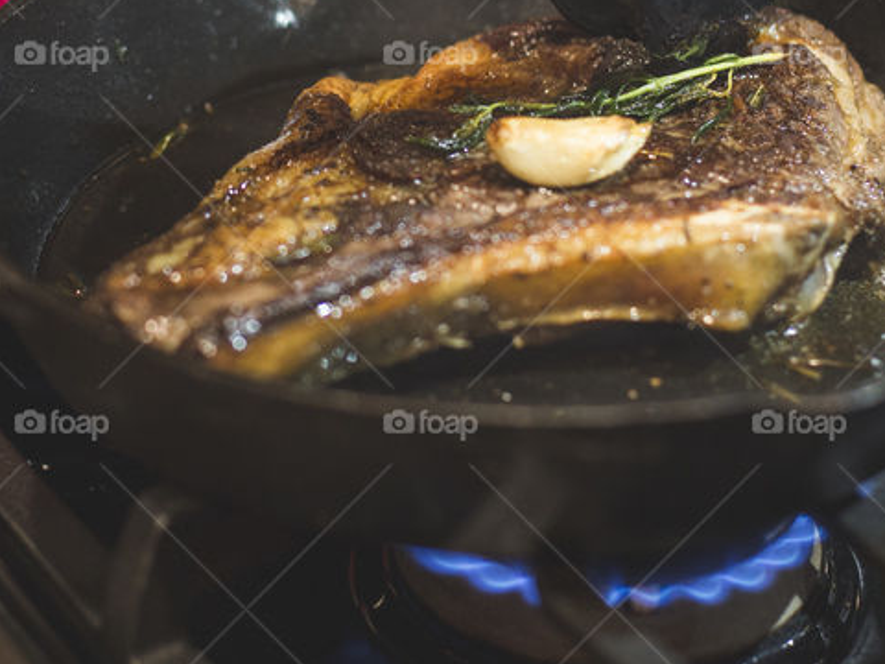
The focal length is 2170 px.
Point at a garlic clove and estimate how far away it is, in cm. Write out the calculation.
Pixel: (565, 148)
Edges: (489, 150), (646, 141)
Apparent size = sqrt((646 - 489)^2 + (150 - 141)^2) = 157 px
Actual size: about 3.8 cm
Depth = focal length * actual size / apparent size = 2170 * 3.8 / 157 = 52.5 cm
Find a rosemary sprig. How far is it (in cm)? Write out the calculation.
Pixel: (607, 98)
Edges: (415, 139), (784, 54)
Apparent size = sqrt((784 - 415)^2 + (139 - 54)^2) = 379 px
Actual size: about 9.6 cm
Depth = focal length * actual size / apparent size = 2170 * 9.6 / 379 = 55.0 cm
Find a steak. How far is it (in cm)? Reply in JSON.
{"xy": [526, 246], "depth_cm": 49.5}
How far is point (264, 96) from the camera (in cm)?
61.1
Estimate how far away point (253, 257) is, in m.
0.49
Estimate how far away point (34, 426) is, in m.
0.51
